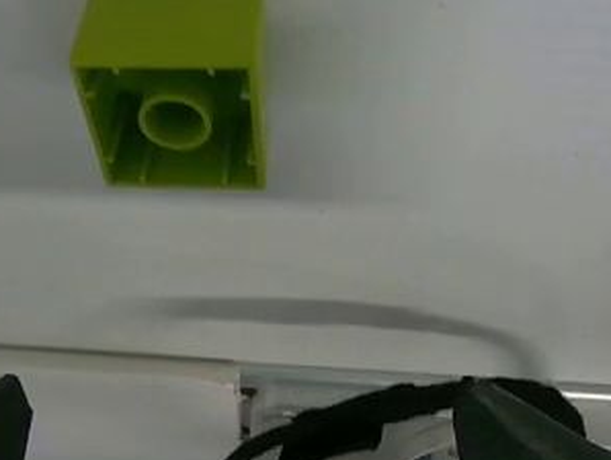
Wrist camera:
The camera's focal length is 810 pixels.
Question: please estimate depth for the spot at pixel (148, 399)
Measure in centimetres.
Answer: 26.7 centimetres

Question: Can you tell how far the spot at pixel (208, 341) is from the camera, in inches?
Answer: 9.8 inches

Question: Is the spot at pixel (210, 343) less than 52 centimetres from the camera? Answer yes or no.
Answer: yes

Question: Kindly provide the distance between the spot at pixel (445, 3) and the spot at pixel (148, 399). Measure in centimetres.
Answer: 17.2 centimetres

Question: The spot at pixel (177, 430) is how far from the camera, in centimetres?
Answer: 28.6 centimetres

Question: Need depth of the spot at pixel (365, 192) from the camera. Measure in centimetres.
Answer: 19.2 centimetres

